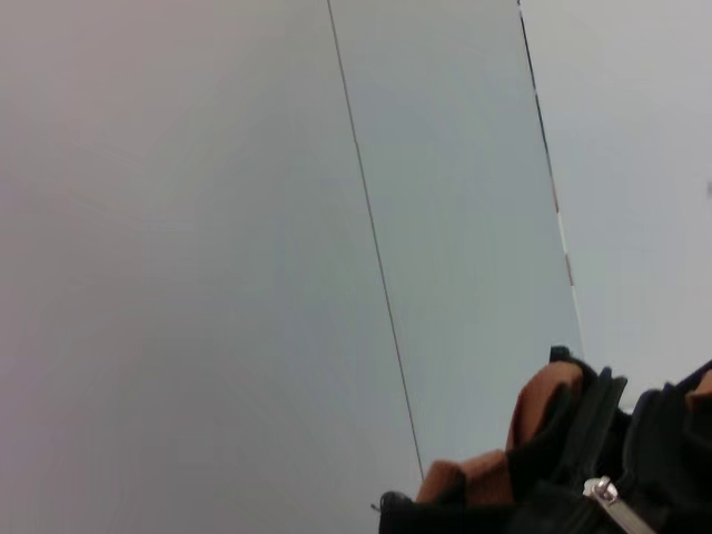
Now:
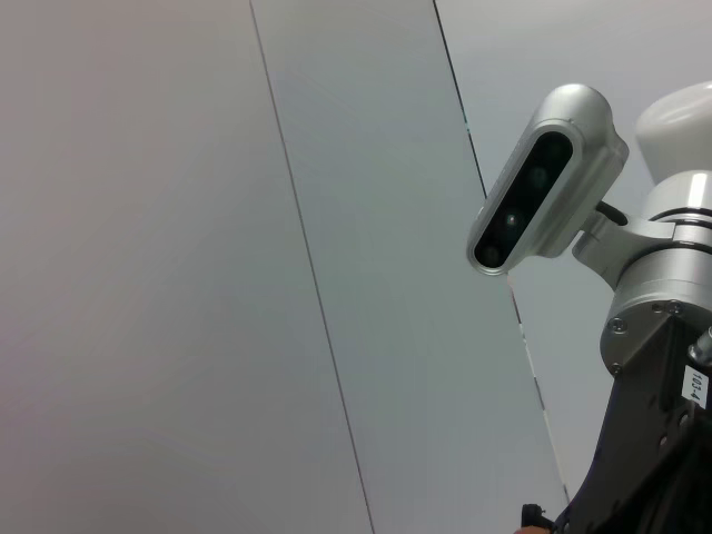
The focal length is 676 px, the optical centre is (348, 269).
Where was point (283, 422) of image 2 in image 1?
[322, 274]
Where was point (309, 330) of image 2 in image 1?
[349, 190]
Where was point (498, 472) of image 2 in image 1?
[523, 338]
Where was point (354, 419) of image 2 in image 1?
[388, 278]
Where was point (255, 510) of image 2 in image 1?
[296, 349]
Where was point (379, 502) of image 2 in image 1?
[410, 354]
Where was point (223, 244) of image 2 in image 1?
[266, 97]
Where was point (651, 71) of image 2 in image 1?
out of view
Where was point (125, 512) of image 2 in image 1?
[180, 340]
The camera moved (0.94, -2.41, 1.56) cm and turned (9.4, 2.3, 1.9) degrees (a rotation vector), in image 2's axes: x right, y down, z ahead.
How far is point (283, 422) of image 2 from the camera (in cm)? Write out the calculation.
In image 1: (322, 274)
Lens distortion: small
With the camera's turn undone = (322, 274) rotated by (-9.4, -2.3, -1.9) degrees = (296, 388)
Shift in y = 388 − 422 = -34 px
Pixels from centre = 388 − 269 = 119 px
Depth = (focal length × move down − pixels from centre × move ahead) ÷ shift = (676 × (-2.41) − 119 × 1.56) ÷ (-34) = (-1629.16 − 185.64) ÷ (-34) = -1814.8 ÷ (-34) = 53.4 cm
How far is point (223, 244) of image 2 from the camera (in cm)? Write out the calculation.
In image 1: (266, 97)
Lens distortion: small
With the camera's turn undone = (266, 97) rotated by (-9.4, -2.3, -1.9) degrees = (237, 214)
Shift in y = 214 − 244 = -30 px
Pixels from centre = 214 − 269 = -55 px
Depth = (focal length × move down − pixels from centre × move ahead) ÷ shift = (676 × (-2.41) − (-55) × 1.56) ÷ (-30) = (-1629.16 − (-85.8)) ÷ (-30) = -1543.36 ÷ (-30) = 51.4 cm
